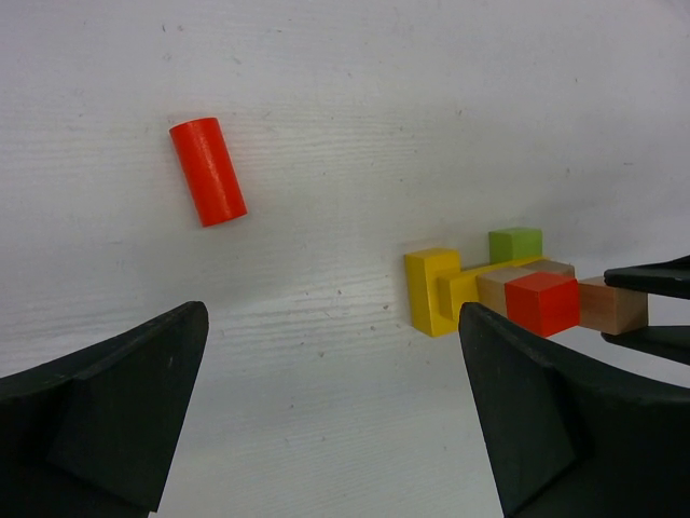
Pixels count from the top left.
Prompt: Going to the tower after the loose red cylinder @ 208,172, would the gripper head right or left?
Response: right

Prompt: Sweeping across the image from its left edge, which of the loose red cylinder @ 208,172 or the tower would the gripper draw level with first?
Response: the loose red cylinder

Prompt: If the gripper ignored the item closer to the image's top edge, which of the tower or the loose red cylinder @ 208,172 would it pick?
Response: the tower

